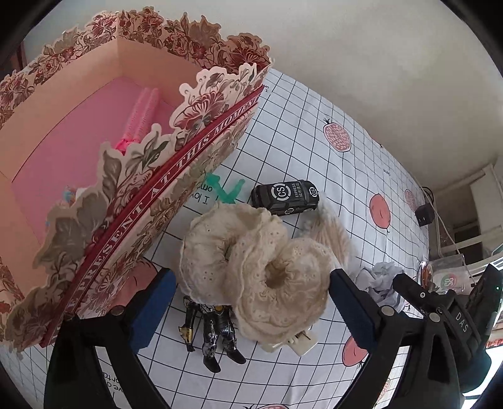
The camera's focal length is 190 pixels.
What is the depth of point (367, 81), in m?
0.286
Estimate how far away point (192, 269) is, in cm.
11.4
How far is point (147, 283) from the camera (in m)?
0.141
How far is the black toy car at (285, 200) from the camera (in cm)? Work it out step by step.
True size ≈ 3.2 cm
Endpoints: (283, 182), (287, 214)
Size in the image = sqrt((287 - 283)^2 + (214 - 182)^2) = 32 px
Depth = focal length * true size / size in the image = 190 * 3.2 / 32 = 19.0 cm
